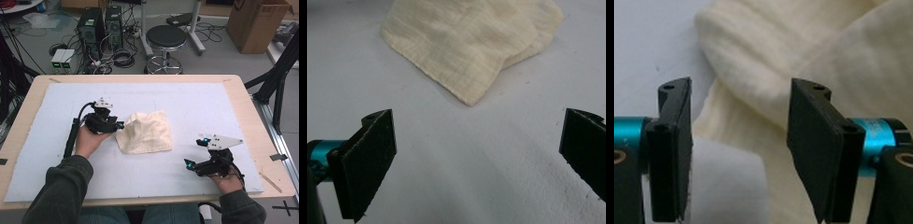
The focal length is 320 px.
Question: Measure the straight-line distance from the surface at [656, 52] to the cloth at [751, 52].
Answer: As the crow flies, the surface at [656, 52] to the cloth at [751, 52] is 5.4 centimetres.

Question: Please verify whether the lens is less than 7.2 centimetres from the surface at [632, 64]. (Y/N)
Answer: N.

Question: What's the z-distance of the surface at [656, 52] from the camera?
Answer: The surface at [656, 52] appears at a camera distance of 17.2 centimetres.

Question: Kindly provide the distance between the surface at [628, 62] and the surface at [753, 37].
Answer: Going straight from the surface at [628, 62] to the surface at [753, 37] covers 7.0 centimetres.

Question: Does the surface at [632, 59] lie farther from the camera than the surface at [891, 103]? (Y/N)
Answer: Y.

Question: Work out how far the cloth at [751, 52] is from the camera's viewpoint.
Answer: The cloth at [751, 52] appears at a camera distance of 17.0 centimetres.

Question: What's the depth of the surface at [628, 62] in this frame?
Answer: The distance between the camera and the surface at [628, 62] comes out to 16.5 centimetres.

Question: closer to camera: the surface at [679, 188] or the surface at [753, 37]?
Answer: Comparing how far the surface at [679, 188] and the surface at [753, 37] are from the camera, the nearer is the surface at [679, 188].

